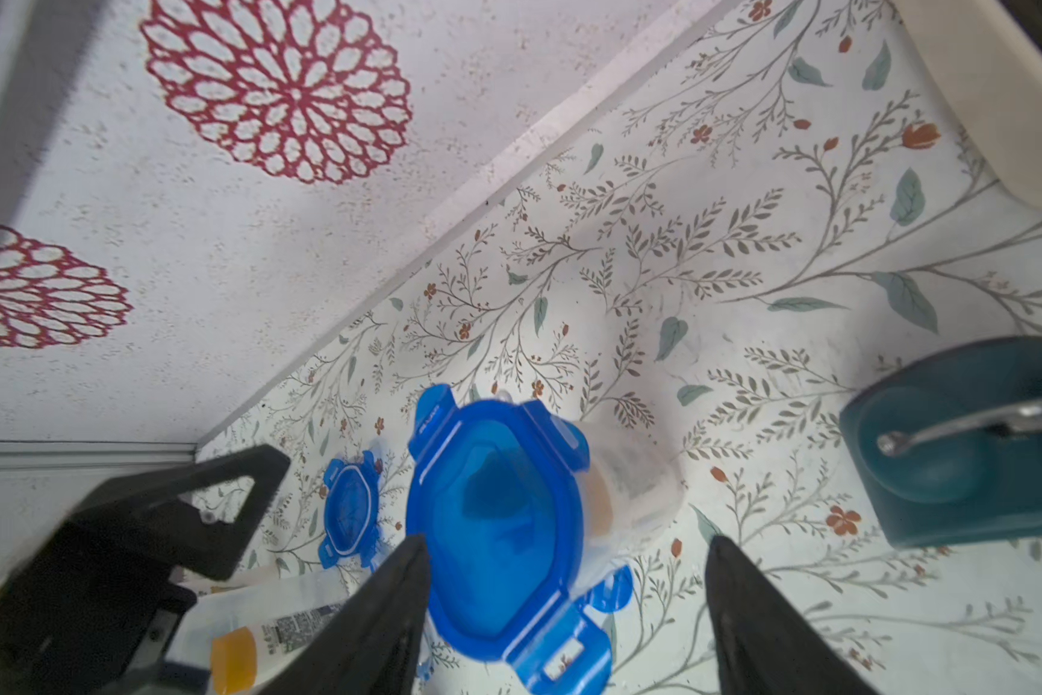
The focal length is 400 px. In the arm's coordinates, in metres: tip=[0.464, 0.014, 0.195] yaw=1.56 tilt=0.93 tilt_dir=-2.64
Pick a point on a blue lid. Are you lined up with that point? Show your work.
Blue lid: at (494, 497)
Where the gripper would land if it went straight down: (737, 506)
Gap right in the picture ≈ -0.058 m
Gap up in the picture ≈ 0.008 m
Picture right, in the arm's axes = (cos(yaw), sin(yaw)) = (cos(1.56), sin(1.56)) = (0.011, 1.000)
Picture up, in the arm's axes = (-sin(yaw), cos(yaw)) = (-1.000, 0.011)
Move = gap right × picture right + gap up × picture up = -0.058 × (0.011, 1.000) + 0.008 × (-1.000, 0.011) = (-0.009, -0.058) m
Goal = tip + move = (0.464, 0.014) + (-0.009, -0.058) = (0.455, -0.044) m
Length of the move = √((-0.009)² + (-0.058)²) = 0.059 m
Lined up (within 0.02 m)? 0.059 ≥ 0.02, so no
